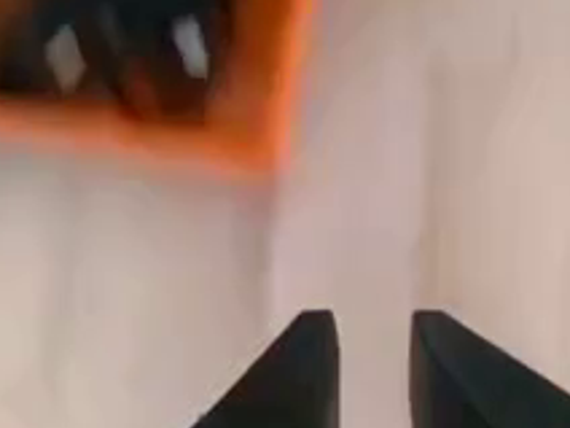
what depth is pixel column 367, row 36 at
28.7 cm
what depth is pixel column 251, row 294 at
28.4 cm
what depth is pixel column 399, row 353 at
27.9 cm
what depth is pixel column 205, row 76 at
26.6 cm
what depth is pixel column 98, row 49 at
24.9 cm
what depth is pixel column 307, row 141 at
28.6 cm
